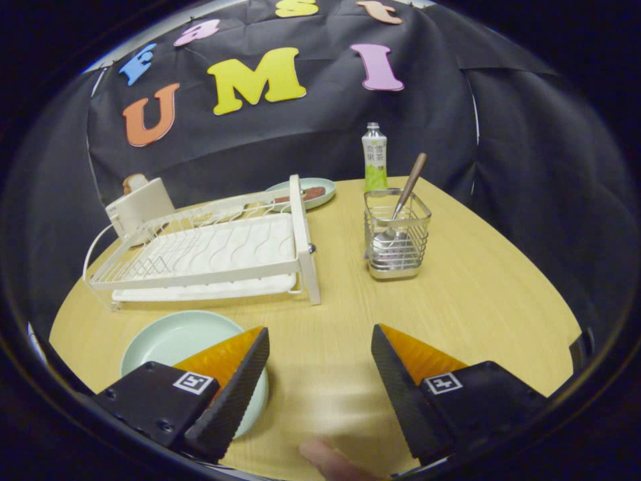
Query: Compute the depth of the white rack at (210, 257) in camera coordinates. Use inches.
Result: about 14.0 in
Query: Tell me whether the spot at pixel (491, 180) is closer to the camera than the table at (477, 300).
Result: no
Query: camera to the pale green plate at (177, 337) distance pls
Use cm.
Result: about 19.8 cm
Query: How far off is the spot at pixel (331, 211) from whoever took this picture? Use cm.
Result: about 48.7 cm
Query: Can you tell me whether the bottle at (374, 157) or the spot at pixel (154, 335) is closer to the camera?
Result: the spot at pixel (154, 335)
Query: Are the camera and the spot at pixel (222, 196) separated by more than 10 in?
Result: yes
